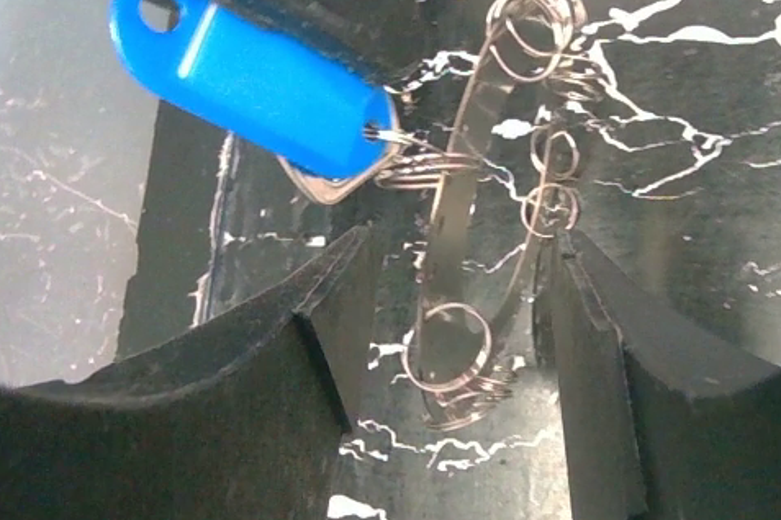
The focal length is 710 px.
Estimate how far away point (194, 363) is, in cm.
7.6
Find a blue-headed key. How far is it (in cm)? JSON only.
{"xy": [236, 80], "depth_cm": 10.4}
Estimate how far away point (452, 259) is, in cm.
30.3
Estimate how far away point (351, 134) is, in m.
0.12
